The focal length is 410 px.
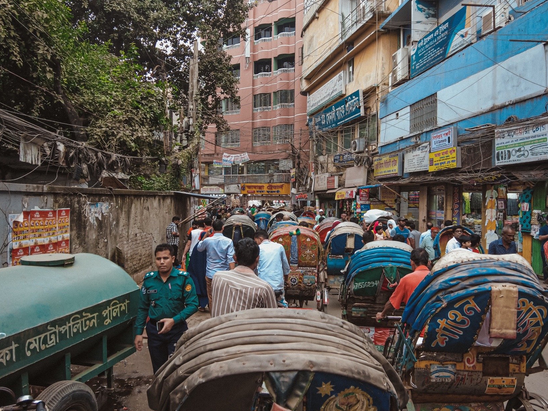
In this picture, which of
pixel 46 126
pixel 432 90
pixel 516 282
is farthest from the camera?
pixel 432 90

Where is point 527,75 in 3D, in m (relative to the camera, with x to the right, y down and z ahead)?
(7.10, -3.65, 11.47)

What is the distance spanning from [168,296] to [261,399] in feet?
7.73

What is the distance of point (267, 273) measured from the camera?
6087 mm

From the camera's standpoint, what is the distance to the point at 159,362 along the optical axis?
448 centimetres

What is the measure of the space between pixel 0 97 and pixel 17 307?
38.9 feet

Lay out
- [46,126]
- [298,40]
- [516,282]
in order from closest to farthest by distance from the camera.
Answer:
[516,282] → [46,126] → [298,40]

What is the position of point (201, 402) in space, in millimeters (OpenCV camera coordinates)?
(-378, 1035, 2150)

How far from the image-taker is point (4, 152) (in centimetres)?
1216

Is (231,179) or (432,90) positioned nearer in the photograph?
(432,90)

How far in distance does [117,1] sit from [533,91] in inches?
671

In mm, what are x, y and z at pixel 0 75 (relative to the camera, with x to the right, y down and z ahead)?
(-8109, -3862, 12238)

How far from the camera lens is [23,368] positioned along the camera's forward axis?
130 inches

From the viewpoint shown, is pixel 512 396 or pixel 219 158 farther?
pixel 219 158

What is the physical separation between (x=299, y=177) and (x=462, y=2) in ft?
65.7

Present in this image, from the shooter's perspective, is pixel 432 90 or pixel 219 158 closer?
pixel 432 90

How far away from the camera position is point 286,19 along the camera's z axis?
3977 centimetres

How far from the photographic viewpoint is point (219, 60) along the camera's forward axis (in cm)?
2363

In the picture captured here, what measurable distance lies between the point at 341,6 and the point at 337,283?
22.6 meters

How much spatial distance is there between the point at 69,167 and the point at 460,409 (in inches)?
460

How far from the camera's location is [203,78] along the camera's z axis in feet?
80.0

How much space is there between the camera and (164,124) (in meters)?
16.0

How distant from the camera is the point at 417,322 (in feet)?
10.9
